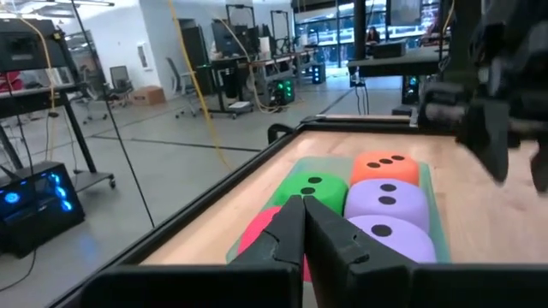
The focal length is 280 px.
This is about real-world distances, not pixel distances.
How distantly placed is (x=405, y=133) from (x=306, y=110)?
3681 millimetres

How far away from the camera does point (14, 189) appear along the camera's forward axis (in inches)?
68.76

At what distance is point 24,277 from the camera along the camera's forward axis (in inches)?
60.88

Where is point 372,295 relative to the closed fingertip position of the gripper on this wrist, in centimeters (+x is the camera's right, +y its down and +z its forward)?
(0.7, 0.5, -6.2)

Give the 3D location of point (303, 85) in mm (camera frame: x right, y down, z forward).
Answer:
(557, -1474, 5677)

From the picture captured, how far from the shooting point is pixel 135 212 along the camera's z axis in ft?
6.79

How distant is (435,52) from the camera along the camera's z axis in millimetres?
1025

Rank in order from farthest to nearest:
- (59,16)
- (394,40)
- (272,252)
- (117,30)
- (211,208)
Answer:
(117,30)
(59,16)
(394,40)
(211,208)
(272,252)

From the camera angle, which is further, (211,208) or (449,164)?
(449,164)

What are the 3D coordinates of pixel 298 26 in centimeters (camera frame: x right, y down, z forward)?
(40.7, -241.6, 509.0)

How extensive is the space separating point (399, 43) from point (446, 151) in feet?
2.19

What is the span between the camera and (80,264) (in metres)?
1.59

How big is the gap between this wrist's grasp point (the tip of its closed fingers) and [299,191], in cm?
19.5

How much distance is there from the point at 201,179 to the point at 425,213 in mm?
2364

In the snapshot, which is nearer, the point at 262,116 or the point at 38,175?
the point at 38,175

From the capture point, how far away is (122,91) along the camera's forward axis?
5.81 m

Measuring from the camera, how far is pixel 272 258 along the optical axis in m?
0.06

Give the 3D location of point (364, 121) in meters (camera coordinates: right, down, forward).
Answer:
(0.244, -0.098, 0.768)

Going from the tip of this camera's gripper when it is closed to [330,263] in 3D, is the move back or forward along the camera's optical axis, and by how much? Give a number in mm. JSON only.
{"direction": "back", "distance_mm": 40}

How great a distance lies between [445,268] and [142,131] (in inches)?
188.68

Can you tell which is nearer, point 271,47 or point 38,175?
point 38,175

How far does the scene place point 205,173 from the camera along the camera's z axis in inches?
101.94

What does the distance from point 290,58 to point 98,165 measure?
3518 millimetres

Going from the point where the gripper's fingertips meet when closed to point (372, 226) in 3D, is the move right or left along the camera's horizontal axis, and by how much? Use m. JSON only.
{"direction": "right", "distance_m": 0.070}

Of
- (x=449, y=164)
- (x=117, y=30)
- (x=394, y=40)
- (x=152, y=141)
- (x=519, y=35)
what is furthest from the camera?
(x=117, y=30)

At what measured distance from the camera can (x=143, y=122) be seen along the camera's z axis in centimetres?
481.5

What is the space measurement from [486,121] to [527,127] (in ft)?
0.17
